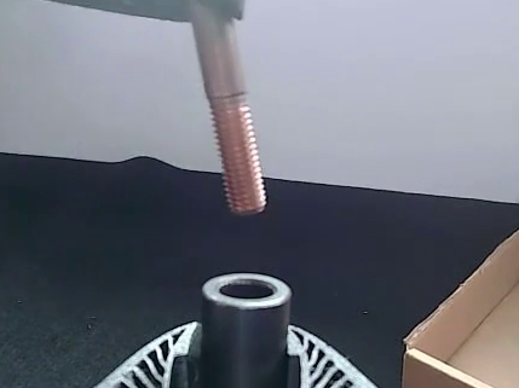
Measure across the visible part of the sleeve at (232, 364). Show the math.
Physical size ≈ 1.9 cm
Edges: (201, 363), (286, 367)
Size in the image = sqrt((286 - 201)^2 + (367 - 363)^2) = 85 px
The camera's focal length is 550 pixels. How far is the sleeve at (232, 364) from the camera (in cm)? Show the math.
Distance = focal length * physical size / size in the image = 550 * 1.9 / 85 = 12.3 cm
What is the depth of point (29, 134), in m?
0.568
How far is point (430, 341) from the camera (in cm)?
27.1
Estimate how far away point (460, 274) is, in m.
0.365
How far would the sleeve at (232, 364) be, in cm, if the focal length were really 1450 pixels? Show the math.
Distance = focal length * physical size / size in the image = 1450 * 1.9 / 85 = 32.4 cm
